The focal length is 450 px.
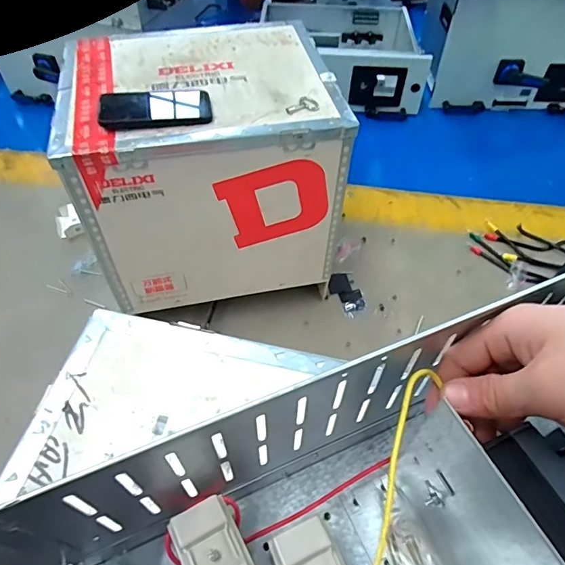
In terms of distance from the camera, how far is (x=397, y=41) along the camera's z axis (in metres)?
1.760

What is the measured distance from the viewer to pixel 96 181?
670 millimetres

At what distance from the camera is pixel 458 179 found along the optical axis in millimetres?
1632

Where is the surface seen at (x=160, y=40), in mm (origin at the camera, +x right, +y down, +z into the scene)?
(-230, -456, 847)

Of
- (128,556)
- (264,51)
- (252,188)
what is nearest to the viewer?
(128,556)

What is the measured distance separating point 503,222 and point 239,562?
45.55 inches

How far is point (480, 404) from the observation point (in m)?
0.251

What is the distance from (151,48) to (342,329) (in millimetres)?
671

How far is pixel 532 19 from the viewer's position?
53.20 inches

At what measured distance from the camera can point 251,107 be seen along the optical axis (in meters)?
0.707

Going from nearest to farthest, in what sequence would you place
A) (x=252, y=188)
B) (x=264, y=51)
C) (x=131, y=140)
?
(x=131, y=140) < (x=252, y=188) < (x=264, y=51)

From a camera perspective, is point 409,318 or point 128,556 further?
point 409,318

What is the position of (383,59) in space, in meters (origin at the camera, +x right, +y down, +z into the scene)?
(0.318, -0.700, 1.420)

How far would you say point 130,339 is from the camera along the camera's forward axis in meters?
0.440

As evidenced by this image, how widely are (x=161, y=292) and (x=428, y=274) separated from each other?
0.637 metres

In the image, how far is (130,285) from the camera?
0.852 m

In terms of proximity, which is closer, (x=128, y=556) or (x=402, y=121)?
(x=128, y=556)

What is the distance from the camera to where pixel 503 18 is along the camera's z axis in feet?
4.450

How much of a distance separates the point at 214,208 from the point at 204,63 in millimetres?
262

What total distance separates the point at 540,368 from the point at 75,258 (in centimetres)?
115.0

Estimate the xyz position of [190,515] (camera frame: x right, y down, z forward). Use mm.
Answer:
(-56, 141, 269)

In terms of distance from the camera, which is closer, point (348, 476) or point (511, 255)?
point (348, 476)

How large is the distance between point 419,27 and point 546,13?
0.522 meters
